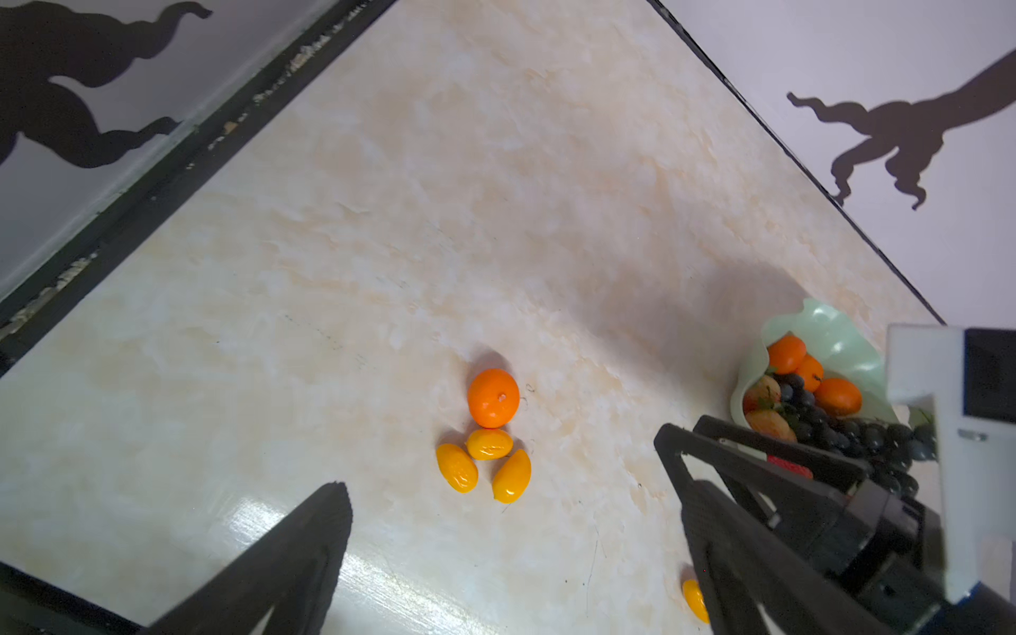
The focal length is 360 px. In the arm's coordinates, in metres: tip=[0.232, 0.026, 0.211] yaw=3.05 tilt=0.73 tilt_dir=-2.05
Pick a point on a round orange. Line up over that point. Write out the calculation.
Round orange: at (492, 395)
Spot straight below the gripper: (427, 422)
Gap right in the picture ≈ 0.045 m
Gap up in the picture ≈ 0.020 m
Picture right, in the arm's axes = (cos(yaw), sin(yaw)) = (cos(3.05), sin(3.05)) = (-0.996, 0.091)
Picture up, in the arm's axes = (-sin(yaw), cos(yaw)) = (-0.091, -0.996)
Move = gap right * picture right + gap up * picture up = 0.045 * (-0.996, 0.091) + 0.020 * (-0.091, -0.996) = (-0.047, -0.016) m
Goal = tip + move = (0.232, 0.026) + (-0.047, -0.016) = (0.185, 0.010) m
Distance to move = sqrt((-0.047)^2 + (-0.016)^2) = 0.050 m
Already lined up (within 0.02 m)? 0.050 >= 0.02, so no
